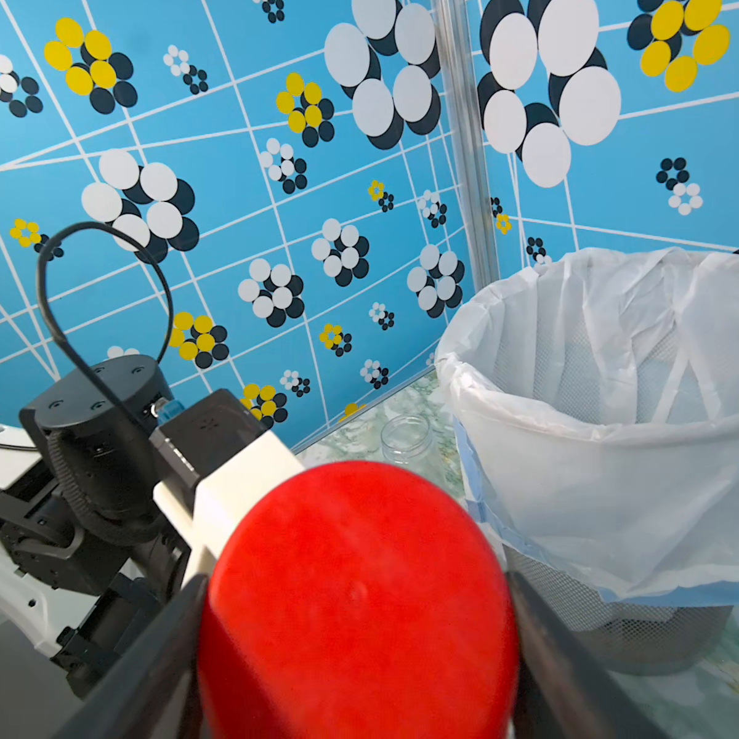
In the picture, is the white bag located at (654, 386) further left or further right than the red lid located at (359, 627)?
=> Right.
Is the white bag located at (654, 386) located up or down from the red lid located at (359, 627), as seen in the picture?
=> Up.
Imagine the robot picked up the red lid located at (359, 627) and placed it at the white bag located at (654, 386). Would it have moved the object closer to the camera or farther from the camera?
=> Farther.
